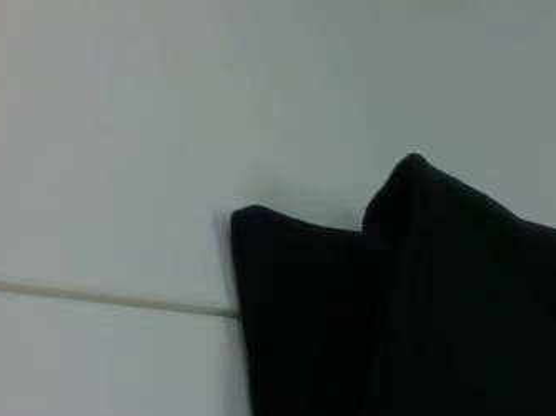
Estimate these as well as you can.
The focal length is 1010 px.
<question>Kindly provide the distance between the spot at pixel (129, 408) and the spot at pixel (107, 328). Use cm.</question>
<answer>2.9 centimetres</answer>
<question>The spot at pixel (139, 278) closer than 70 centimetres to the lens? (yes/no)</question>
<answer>yes</answer>
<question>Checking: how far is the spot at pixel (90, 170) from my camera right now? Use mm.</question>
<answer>339 millimetres</answer>
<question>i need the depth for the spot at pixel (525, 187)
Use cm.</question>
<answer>42.8 centimetres</answer>
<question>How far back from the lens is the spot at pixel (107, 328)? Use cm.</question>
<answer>29.0 centimetres</answer>
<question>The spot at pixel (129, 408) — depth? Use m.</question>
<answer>0.271 metres</answer>
